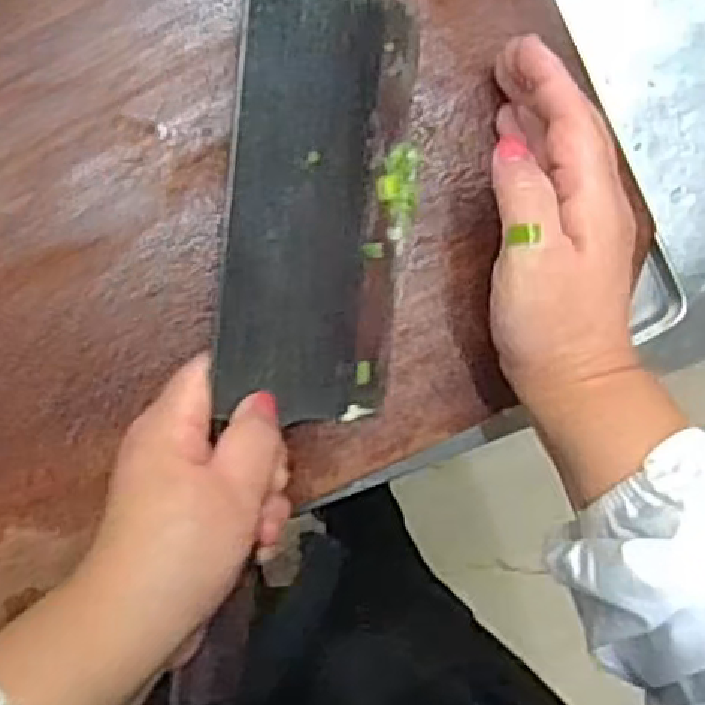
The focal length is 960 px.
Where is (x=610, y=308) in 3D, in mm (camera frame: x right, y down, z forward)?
(97, -18, 376)

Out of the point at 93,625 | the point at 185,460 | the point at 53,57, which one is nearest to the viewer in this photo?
the point at 93,625

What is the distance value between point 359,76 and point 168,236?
0.376 ft

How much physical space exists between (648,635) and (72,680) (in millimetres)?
201

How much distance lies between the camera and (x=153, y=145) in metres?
0.435

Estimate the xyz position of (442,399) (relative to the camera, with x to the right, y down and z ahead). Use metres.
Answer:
(0.041, 0.021, 0.460)

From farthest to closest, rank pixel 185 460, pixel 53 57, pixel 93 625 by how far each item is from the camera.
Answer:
pixel 53 57 → pixel 185 460 → pixel 93 625

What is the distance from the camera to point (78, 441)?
441 mm

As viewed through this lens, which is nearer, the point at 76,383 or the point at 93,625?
the point at 93,625

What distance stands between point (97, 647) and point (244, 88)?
0.731 ft

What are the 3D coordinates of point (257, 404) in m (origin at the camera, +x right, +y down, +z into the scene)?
(-0.040, 0.021, 0.406)

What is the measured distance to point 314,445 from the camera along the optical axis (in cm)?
45.1

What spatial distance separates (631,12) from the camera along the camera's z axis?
49.0cm

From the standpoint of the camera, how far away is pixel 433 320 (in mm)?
456

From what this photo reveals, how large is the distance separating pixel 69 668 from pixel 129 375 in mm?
152

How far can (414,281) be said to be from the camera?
0.453m

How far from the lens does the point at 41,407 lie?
1.443ft

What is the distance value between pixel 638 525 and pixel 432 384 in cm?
12.7

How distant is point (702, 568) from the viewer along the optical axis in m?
0.342

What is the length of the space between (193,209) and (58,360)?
0.094m

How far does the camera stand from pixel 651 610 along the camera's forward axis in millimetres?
349

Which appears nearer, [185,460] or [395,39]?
[185,460]
